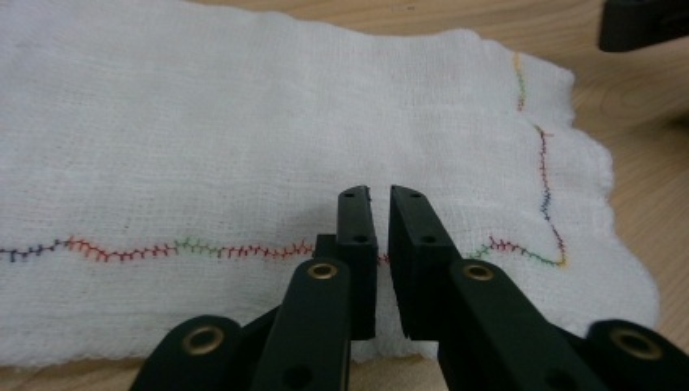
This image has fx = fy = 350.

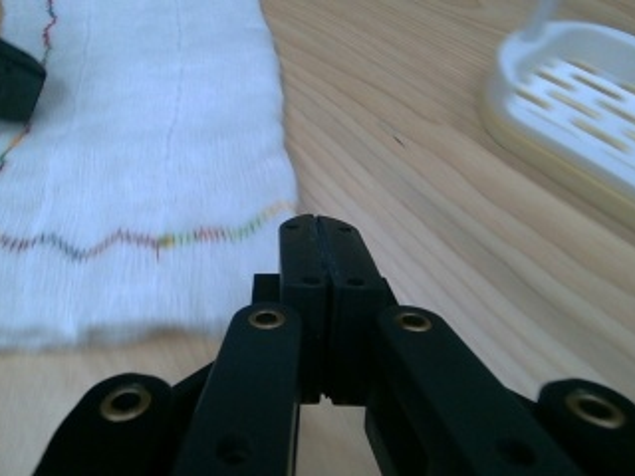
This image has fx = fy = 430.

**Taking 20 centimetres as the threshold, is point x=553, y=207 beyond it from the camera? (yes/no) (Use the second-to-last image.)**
no

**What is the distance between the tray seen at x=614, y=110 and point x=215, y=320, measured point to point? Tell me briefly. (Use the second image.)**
About 17.7 centimetres apart.

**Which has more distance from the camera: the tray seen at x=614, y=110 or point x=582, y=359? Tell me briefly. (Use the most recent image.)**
The tray seen at x=614, y=110 is the more distant one.

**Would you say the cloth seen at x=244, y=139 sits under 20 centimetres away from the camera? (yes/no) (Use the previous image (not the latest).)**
yes

